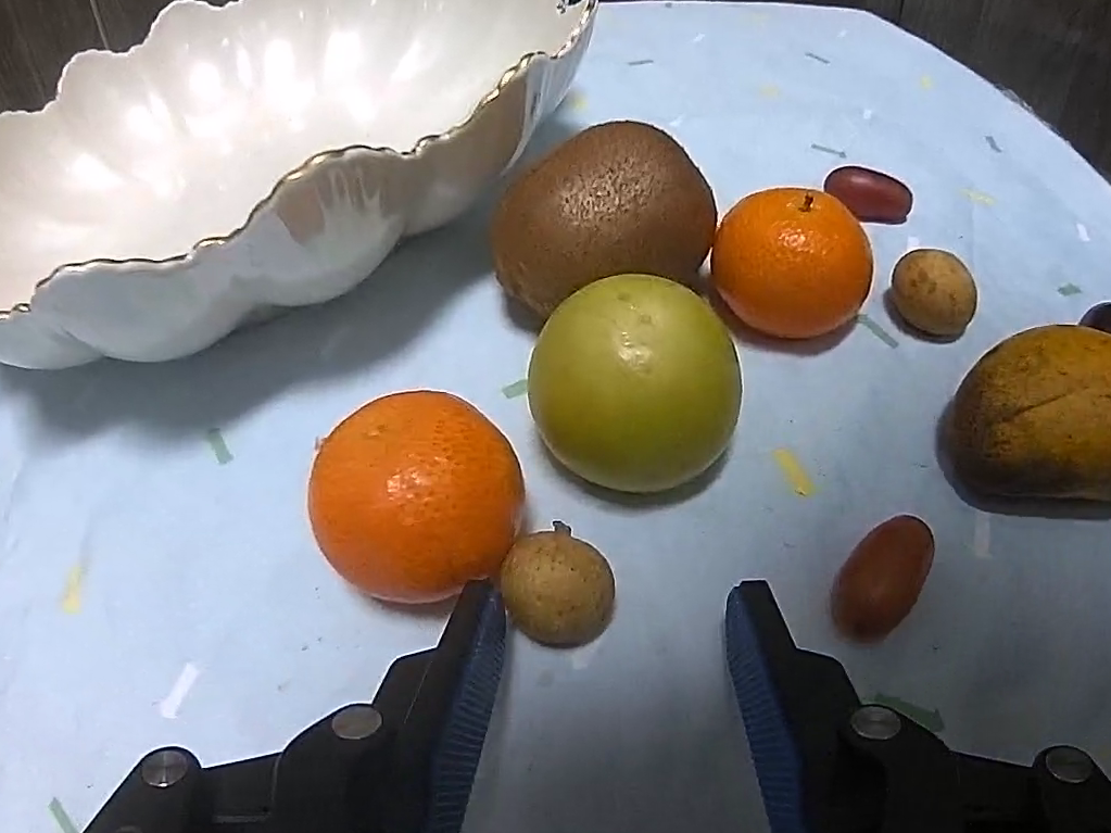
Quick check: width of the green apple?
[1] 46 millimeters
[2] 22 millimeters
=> [1]
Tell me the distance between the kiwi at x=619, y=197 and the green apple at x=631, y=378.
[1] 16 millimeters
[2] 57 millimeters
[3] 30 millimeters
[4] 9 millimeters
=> [2]
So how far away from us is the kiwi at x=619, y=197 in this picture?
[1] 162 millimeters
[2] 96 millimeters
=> [1]
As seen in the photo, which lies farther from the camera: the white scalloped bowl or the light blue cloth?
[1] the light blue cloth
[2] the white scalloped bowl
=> [2]
